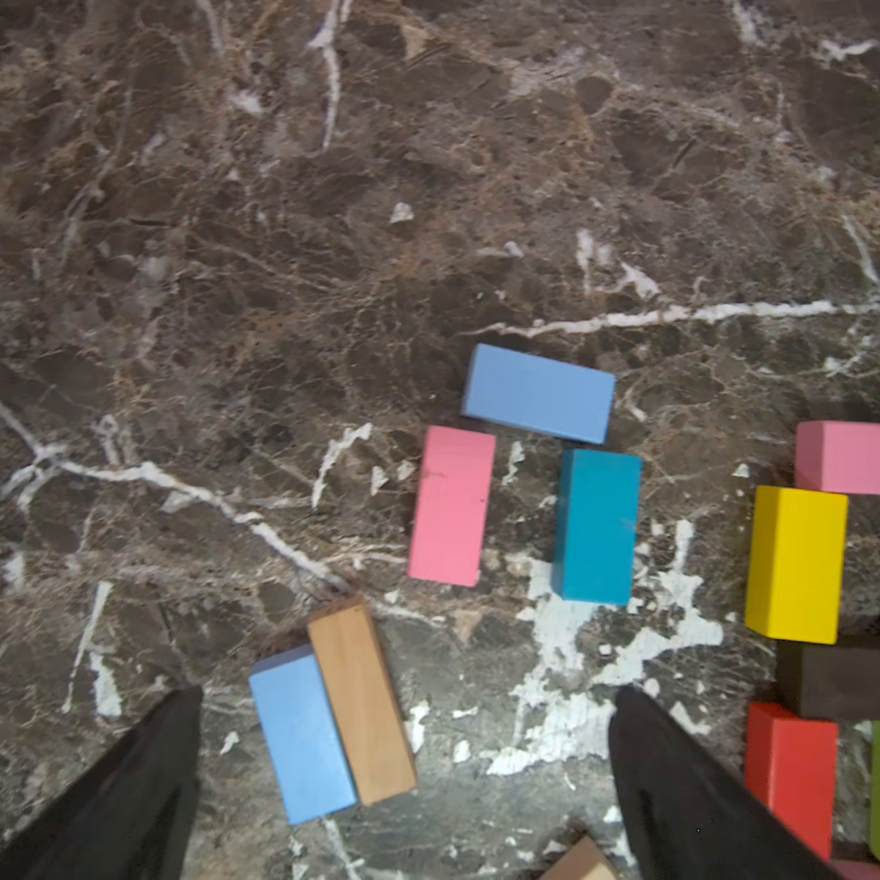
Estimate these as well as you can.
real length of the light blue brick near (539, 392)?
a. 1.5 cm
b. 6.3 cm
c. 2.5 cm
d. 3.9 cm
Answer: b.
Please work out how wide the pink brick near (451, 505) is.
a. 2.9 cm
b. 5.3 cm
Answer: a.
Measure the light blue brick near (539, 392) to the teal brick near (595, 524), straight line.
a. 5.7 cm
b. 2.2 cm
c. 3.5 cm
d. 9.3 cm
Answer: a.
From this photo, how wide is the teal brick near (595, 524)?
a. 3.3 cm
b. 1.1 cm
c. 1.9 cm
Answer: a.
